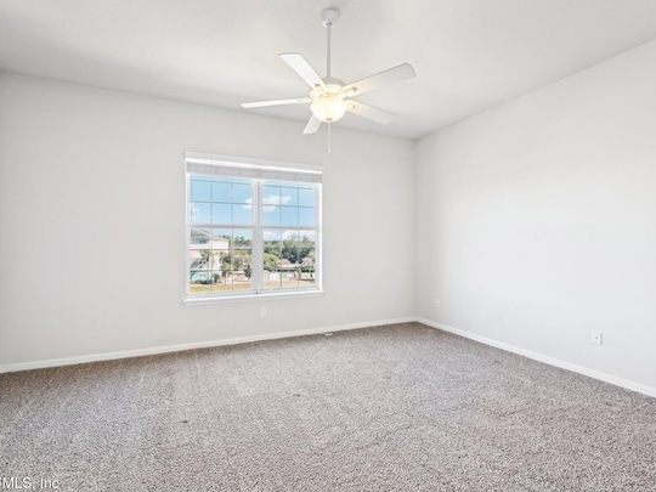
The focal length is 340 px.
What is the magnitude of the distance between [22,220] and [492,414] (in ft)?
14.1

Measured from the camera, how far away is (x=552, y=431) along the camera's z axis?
2.25m

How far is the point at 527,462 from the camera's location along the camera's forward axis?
1.93 meters

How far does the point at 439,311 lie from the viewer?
491 cm

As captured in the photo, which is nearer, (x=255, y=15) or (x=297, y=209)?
(x=255, y=15)

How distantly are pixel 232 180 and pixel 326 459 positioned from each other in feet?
10.5

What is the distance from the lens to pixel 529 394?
2.82 metres

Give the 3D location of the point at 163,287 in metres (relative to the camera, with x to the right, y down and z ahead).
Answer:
(-1.80, 0.45, 3.67)

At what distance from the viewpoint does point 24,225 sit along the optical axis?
310 cm

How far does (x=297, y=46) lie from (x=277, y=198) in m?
2.01

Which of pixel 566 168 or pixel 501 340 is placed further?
pixel 501 340

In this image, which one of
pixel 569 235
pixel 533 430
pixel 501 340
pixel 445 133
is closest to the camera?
pixel 533 430

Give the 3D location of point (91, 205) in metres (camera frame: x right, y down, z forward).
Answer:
(-2.38, -0.40, 3.35)

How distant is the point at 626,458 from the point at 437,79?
3.17m

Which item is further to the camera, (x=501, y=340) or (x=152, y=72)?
(x=501, y=340)

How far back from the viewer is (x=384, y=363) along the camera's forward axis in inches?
137

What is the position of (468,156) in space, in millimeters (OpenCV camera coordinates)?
(1773, -1141, 4457)

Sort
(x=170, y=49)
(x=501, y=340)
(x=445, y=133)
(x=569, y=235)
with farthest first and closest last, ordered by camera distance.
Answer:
(x=445, y=133) → (x=501, y=340) → (x=569, y=235) → (x=170, y=49)

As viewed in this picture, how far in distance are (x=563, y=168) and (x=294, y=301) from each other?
323 cm

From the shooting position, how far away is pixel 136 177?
354 cm

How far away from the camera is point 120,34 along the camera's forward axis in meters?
2.53

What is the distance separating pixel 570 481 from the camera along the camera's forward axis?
1784mm

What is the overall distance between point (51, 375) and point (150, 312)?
3.16ft
